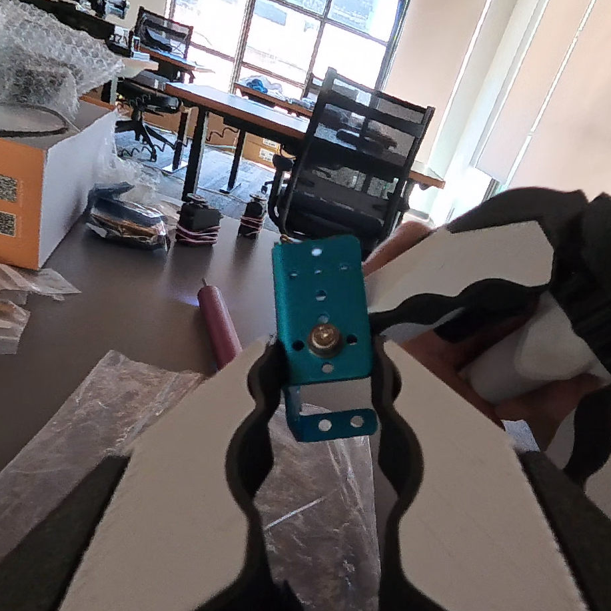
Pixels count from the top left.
Depth-wise, of the point at x=526, y=402 and the point at x=37, y=184, the nearer is the point at x=526, y=402.
Measured from the camera, the point at x=132, y=131 is 4.739 meters away.
The point at x=259, y=358 appears at a camera distance of 0.122 meters.
The real-world distance between the point at x=391, y=102 and the point at x=259, y=358 is approximately 2.250 meters.
A straight line from the point at x=178, y=30 to the point at x=526, y=402 would be 4.900 meters long.
From the viewpoint of this photo, the point at x=178, y=30 is 4.551 meters away.
Between the point at x=70, y=145 and the point at x=391, y=102, the more distant from the lens is the point at x=391, y=102.
